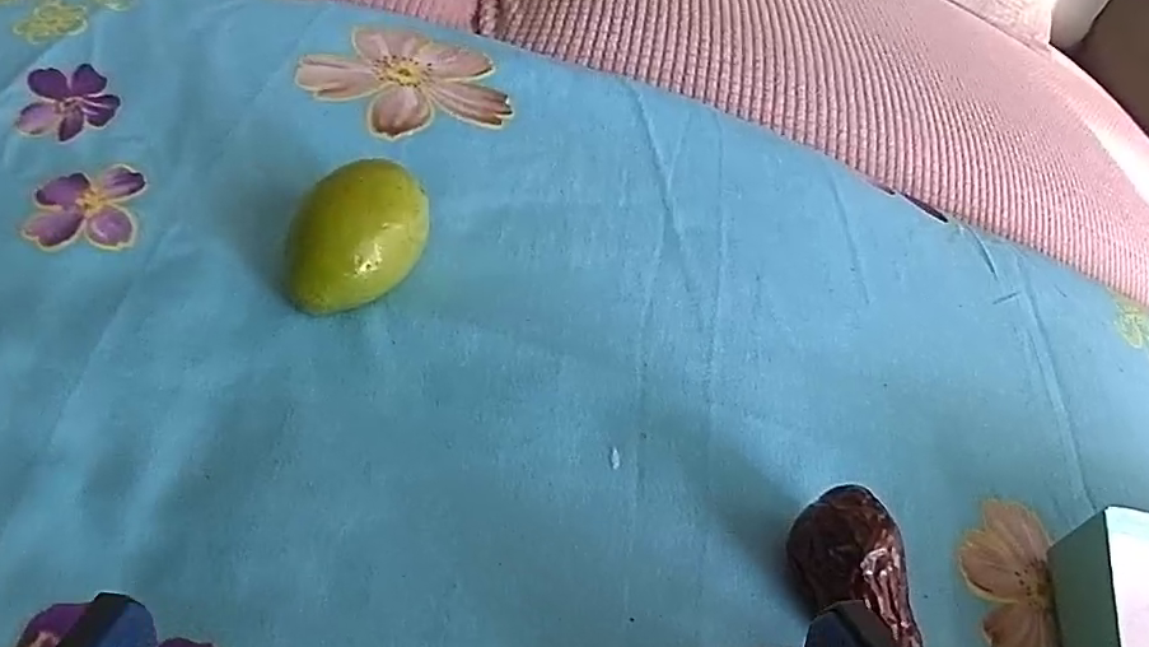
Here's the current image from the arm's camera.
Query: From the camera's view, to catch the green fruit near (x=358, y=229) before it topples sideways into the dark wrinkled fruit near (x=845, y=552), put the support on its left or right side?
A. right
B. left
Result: A.
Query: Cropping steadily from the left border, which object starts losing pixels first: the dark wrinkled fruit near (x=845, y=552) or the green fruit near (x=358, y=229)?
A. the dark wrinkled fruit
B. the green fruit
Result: B.
